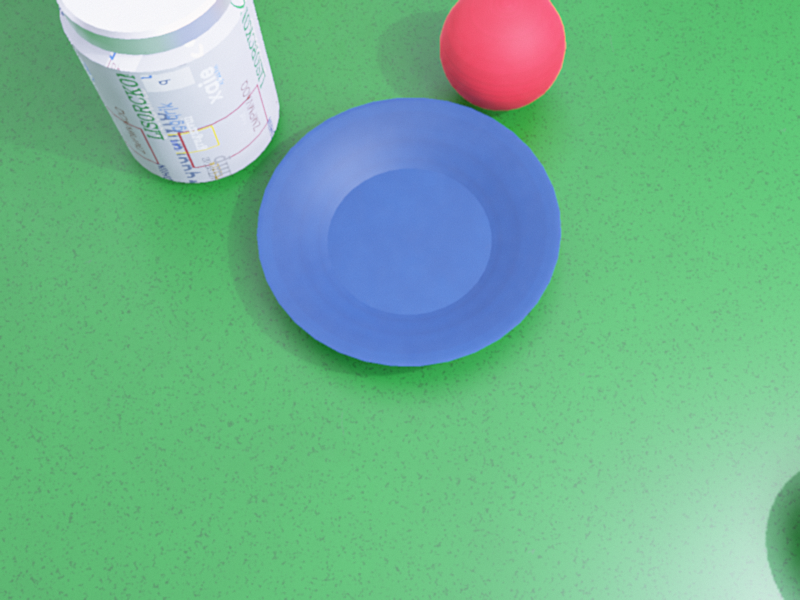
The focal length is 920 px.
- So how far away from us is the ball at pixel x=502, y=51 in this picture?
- Around 46.0cm
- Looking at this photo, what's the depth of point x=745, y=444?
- Around 43.5cm
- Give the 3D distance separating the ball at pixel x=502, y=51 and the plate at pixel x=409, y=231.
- Around 10.2cm
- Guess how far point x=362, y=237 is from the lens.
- Around 48.1cm
